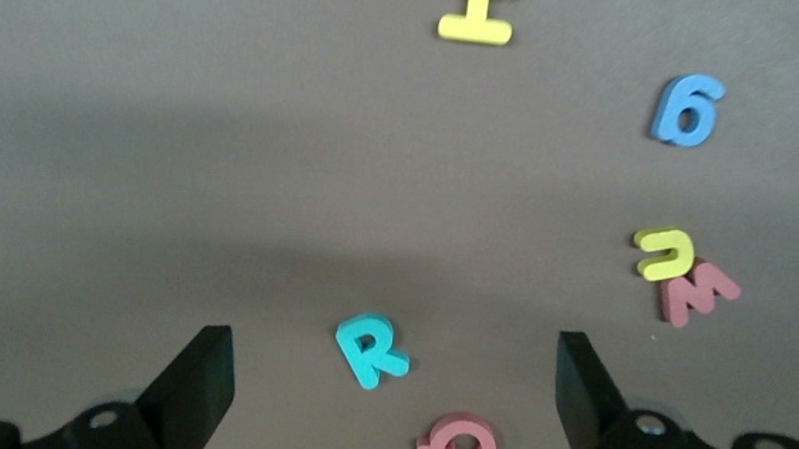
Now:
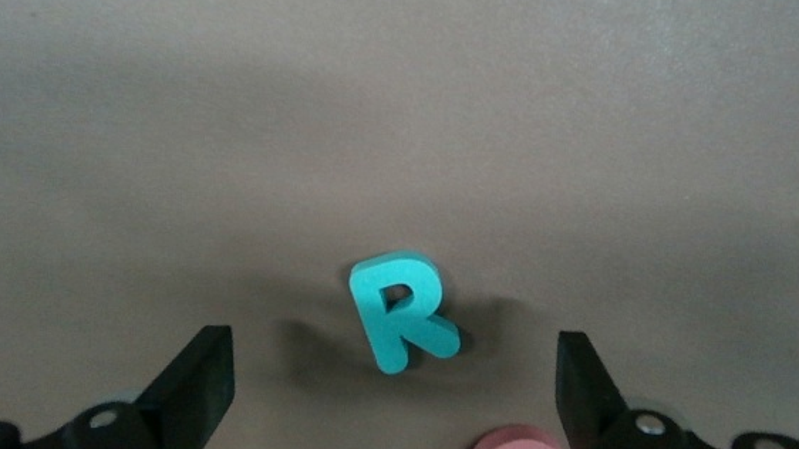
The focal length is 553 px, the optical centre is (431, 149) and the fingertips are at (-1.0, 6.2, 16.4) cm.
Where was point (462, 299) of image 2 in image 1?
[406, 336]
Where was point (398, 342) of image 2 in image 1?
[371, 370]
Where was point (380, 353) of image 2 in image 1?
[360, 377]
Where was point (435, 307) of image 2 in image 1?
[390, 346]
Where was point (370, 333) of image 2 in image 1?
[353, 365]
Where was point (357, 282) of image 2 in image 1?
[341, 335]
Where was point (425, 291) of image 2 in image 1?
[383, 338]
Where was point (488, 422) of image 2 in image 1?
[437, 412]
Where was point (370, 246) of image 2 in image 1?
[345, 309]
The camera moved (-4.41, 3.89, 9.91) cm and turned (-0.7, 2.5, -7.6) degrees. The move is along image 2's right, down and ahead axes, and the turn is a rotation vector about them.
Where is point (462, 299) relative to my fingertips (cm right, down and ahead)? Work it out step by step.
Match in image 1: (406, 336)
Lens distortion: small
Without the rotation = (406, 336) rotated by (0.7, -2.5, 7.6) degrees = (358, 323)
Disparity in x = 358 - 462 = -104 px
Pixels from centre = 358 - 431 = -73 px
Depth = (focal length · move right - pixels from centre · move ahead) / disparity = (553 · (-4.41) - (-73) · 9.91) / (-104) = (-2438.73 - (-723.43)) / (-104) = -1715.3 / (-104) = 16.5 cm
Right of the camera = (x - centre x) · depth / focal length = (462 - 431) · 16.5 / 553 = 0.9 cm
Down from the camera = (y - centre y) · depth / focal length = (299 - 149) · 16.5 / 553 = 4.5 cm
Offset = (right, down, depth) - fingertips = (0.9, 4.5, 16.5) - (-1.0, 6.2, 16.4) = (1.9, -1.7, 0.1) cm
If I closed now, would that point be between the fingertips? maybe
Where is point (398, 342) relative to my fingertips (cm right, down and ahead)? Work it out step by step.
Match in image 1: (371, 370)
Lens distortion: small
Without the rotation = (371, 370) rotated by (0.7, -2.5, 7.6) degrees = (318, 352)
Disparity in x = 318 - 398 = -80 px
Pixels from centre = 318 - 431 = -113 px
Depth = (focal length · move right - pixels from centre · move ahead) / disparity = (553 · (-4.41) - (-113) · 9.91) / (-80) = (-2438.73 - (-1119.83)) / (-80) = -1318.9 / (-80) = 16.5 cm
Right of the camera = (x - centre x) · depth / focal length = (398 - 431) · 16.5 / 553 = -1.0 cm
Down from the camera = (y - centre y) · depth / focal length = (342 - 149) · 16.5 / 553 = 5.8 cm
Offset = (right, down, depth) - fingertips = (-1.0, 5.8, 16.5) - (-1.0, 6.2, 16.4) = (0.0, -0.4, 0.1) cm
If I closed now, would that point be between the fingertips? yes
